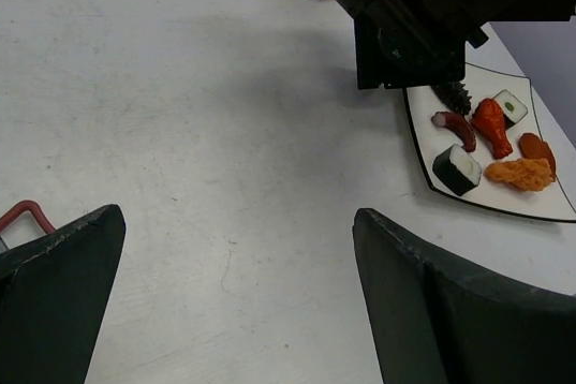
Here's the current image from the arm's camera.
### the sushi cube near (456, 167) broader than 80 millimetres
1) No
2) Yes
1

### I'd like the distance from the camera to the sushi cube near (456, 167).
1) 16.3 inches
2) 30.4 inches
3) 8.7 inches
1

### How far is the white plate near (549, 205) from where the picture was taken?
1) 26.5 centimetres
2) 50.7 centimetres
2

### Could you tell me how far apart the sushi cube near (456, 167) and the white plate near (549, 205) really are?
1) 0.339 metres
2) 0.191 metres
2

